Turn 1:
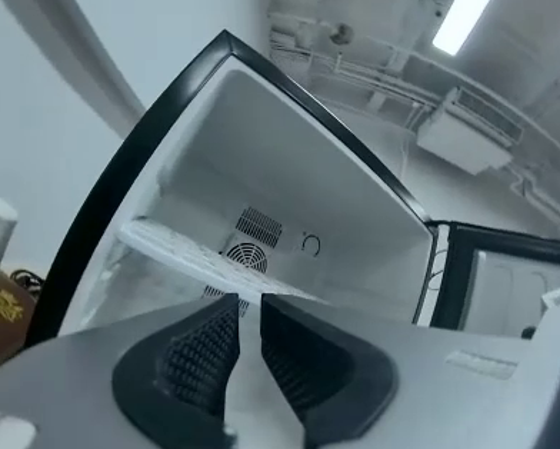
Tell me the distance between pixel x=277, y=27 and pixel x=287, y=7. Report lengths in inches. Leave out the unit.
8.7
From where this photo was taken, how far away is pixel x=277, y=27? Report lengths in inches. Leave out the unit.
57.1
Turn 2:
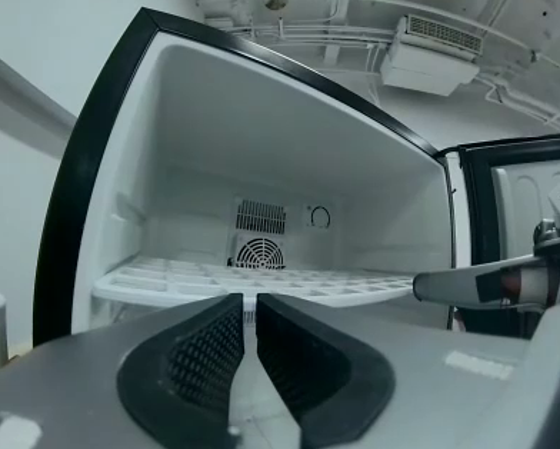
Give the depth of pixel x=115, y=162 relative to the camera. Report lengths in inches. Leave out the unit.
3.3
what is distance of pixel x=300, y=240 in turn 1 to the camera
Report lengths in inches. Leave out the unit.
17.4
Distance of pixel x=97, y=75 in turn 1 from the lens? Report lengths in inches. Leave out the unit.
20.2
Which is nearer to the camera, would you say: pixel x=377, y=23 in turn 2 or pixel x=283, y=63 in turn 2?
pixel x=283, y=63 in turn 2
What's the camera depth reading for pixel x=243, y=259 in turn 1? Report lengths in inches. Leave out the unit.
14.5
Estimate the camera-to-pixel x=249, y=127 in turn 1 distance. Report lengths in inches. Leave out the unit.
8.6
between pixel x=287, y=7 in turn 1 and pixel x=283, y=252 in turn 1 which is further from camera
pixel x=287, y=7 in turn 1
